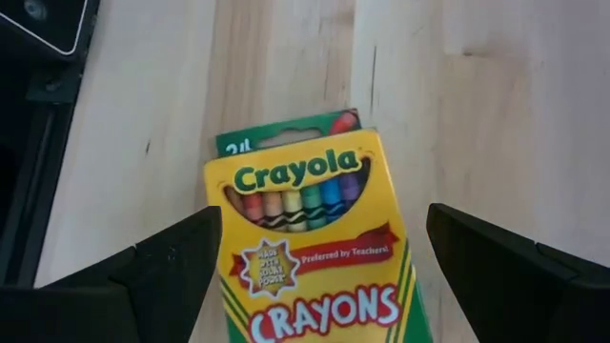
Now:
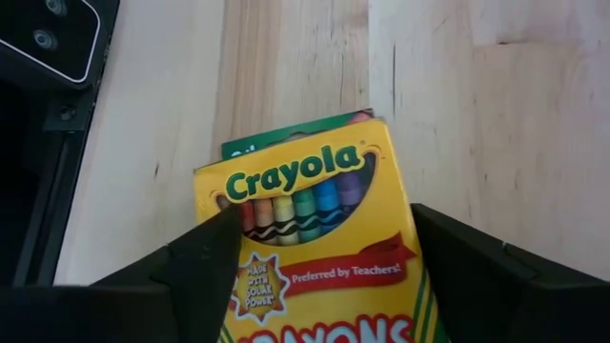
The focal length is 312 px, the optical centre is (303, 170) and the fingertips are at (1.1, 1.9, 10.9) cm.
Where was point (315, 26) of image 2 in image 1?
[304, 18]
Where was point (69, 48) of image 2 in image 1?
[58, 19]
